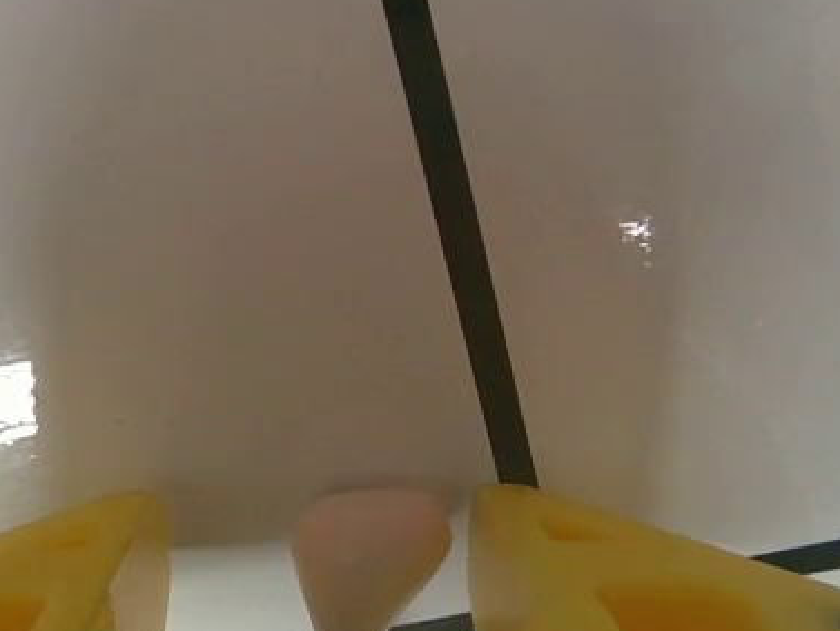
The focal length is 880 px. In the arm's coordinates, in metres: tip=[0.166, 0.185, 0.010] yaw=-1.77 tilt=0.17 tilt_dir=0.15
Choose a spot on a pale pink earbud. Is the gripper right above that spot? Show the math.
Pale pink earbud: pixel (370, 547)
Where the gripper would land: (317, 534)
Offset right in the picture ~ 0.006 m
Offset up in the picture ~ -0.001 m
Picture right, in the arm's axes = (cos(yaw), sin(yaw)) = (cos(-1.77), sin(-1.77)) = (-0.198, -0.980)
Picture up, in the arm's axes = (-sin(yaw), cos(yaw)) = (0.980, -0.198)
Move = offset right * picture right + offset up * picture up = 0.006 * (-0.198, -0.980) + (-0.001) * (0.980, -0.198) = (-0.002, -0.006) m
New position = tip + move = (0.166, 0.185) + (-0.002, -0.006) = (0.164, 0.179) m
Distance to move = sqrt((-0.002)**2 + (-0.006)**2) = 0.006 m
Lined up (within 0.02 m)? 0.006 < 0.02, so yes
